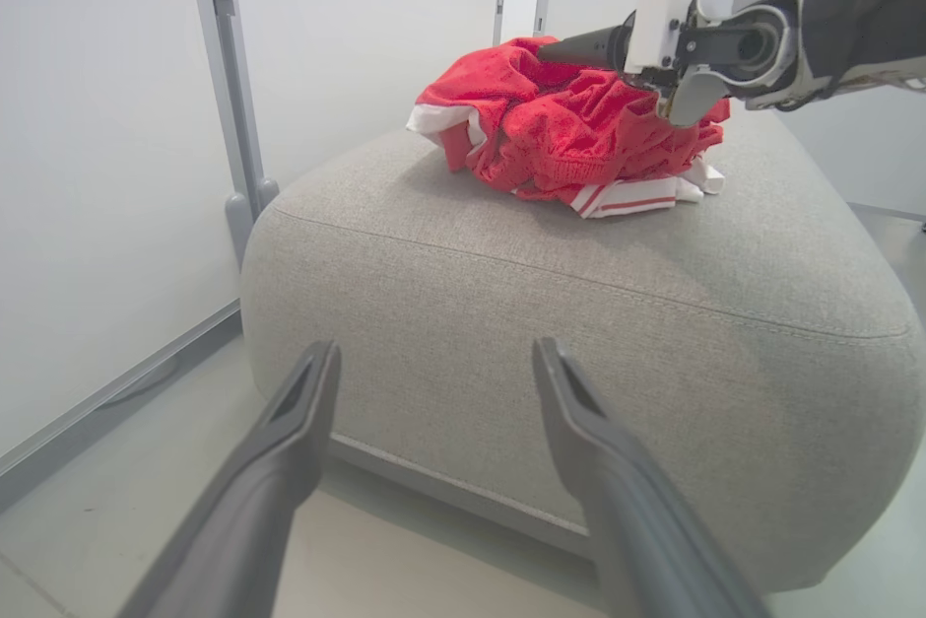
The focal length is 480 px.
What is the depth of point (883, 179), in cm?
124.2
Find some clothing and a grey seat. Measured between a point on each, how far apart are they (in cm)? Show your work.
Clothing: pixel (551, 128), depth ≈ 32.6 cm
Grey seat: pixel (726, 306), depth ≈ 30.8 cm
Offset across the image ≈ 16.4 cm
Depth offset = 32.6 - 30.8 = 1.8 cm
Total distance = √(offset across the image² + depth offset²) = √(16.4² + 1.8²) = 16.5 cm
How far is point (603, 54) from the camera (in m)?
0.312
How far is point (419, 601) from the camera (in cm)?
47.7
